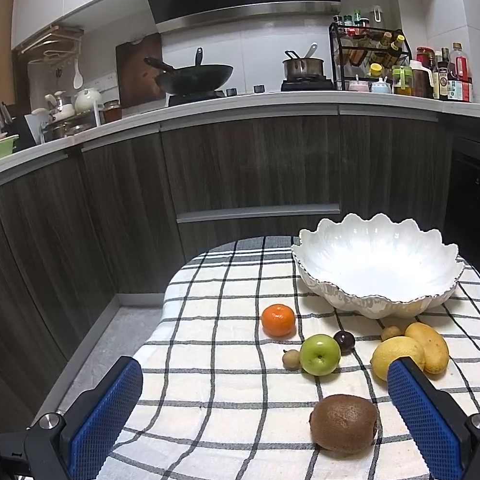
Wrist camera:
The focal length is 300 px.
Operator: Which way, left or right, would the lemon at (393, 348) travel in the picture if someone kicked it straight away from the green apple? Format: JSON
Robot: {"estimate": "right"}
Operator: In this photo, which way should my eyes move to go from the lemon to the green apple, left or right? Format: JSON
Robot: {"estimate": "left"}
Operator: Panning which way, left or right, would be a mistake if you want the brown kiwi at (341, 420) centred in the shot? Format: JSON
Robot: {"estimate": "left"}
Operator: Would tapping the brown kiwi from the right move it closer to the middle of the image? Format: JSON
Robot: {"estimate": "yes"}
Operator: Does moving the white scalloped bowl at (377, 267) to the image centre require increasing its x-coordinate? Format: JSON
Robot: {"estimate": "no"}
